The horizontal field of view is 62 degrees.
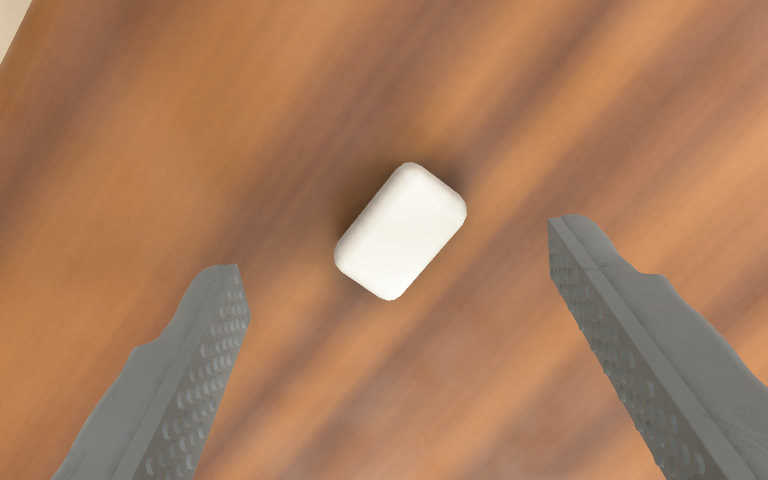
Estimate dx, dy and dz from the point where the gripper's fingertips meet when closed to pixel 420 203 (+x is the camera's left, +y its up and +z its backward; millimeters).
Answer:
(-7, 18, -5)

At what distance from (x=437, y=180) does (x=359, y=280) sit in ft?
0.12

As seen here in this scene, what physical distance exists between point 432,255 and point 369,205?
0.075 feet

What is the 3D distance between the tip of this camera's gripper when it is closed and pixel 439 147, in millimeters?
39

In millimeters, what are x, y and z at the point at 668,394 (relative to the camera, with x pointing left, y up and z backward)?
(-42, -23, -95)

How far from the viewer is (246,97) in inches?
6.90

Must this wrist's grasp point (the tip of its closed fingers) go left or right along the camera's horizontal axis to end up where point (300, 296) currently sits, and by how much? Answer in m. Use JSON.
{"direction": "left", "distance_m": 0.029}

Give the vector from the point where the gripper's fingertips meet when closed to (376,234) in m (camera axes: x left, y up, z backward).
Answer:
(0.005, 0.009, -0.008)

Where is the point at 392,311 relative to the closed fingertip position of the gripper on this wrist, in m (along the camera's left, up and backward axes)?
(0.000, -0.015, -0.033)

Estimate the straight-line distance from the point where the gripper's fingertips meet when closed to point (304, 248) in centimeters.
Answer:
3.7

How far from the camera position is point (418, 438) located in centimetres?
22.1

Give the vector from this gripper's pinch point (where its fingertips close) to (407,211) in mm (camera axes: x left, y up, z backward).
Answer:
(-4, 16, -6)

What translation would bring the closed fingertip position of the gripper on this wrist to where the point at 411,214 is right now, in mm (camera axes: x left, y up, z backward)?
(-5, 15, -6)

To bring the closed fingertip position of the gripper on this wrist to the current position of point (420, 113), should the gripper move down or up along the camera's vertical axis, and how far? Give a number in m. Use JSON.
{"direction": "up", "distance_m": 0.043}

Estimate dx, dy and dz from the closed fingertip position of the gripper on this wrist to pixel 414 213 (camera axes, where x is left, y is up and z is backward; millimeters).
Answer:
(-6, 15, -6)

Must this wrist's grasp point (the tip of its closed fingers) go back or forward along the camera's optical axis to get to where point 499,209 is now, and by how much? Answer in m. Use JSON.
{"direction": "forward", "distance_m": 0.021}

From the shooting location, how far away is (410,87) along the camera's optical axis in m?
0.17

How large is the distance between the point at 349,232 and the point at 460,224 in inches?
1.24

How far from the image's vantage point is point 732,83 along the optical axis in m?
0.17

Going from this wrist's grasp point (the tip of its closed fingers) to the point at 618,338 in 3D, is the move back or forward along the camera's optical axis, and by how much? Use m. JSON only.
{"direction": "back", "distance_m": 0.053}
